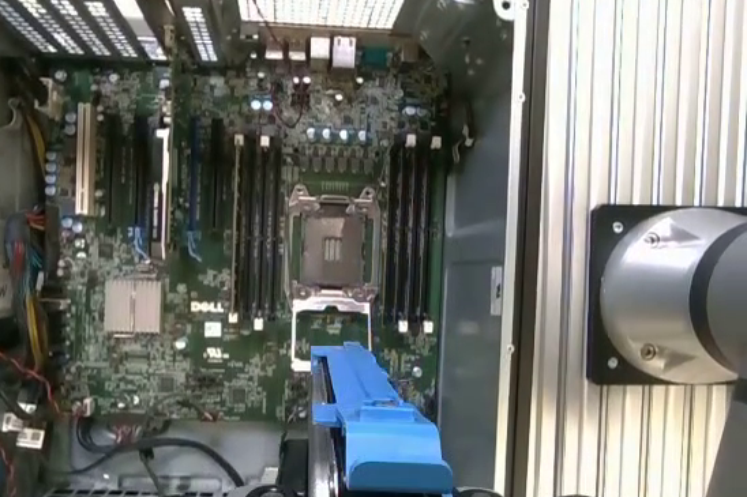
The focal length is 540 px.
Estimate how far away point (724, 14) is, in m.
0.474
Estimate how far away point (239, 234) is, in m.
0.431
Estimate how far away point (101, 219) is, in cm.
42.8
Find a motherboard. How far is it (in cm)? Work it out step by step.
Location: (248, 213)
Opposite edges: (59, 236), (440, 241)
Span in pixels = sqrt((440 - 59)^2 + (241 - 236)^2) = 381 px
Actual span ≈ 30.6 cm
Depth = focal length * actual span / span in pixels = 540 * 30.6 / 381 = 43.4 cm
